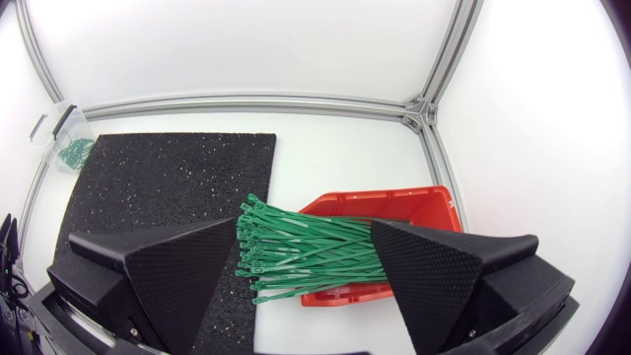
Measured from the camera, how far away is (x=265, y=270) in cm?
26.4

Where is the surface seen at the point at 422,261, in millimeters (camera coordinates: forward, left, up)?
(62, -38, -31)

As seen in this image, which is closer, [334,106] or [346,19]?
[346,19]

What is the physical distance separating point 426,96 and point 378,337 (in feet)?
1.754

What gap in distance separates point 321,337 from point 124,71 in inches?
31.85

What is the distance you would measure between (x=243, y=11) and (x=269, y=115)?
0.866 ft

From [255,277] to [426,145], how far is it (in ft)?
1.544

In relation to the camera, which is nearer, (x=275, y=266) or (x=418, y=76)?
(x=275, y=266)

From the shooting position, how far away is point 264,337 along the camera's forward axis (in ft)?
0.906

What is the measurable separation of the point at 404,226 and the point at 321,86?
505 mm

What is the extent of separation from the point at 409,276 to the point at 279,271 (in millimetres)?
238

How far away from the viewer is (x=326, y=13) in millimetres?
373

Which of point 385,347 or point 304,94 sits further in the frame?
point 304,94

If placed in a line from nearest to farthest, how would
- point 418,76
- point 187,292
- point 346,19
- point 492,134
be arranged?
point 187,292 → point 492,134 → point 346,19 → point 418,76

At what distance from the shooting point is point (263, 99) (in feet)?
1.723

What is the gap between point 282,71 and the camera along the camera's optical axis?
0.501 m

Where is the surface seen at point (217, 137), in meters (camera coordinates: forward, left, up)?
(0.483, 0.203, 0.066)

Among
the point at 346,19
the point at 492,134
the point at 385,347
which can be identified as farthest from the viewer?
the point at 346,19

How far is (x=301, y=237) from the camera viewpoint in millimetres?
294

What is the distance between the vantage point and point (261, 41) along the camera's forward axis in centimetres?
43.5

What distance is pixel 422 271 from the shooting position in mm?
61

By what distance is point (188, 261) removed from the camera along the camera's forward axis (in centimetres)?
6.3

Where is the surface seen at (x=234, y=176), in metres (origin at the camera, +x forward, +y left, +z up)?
(0.428, 0.143, -0.019)
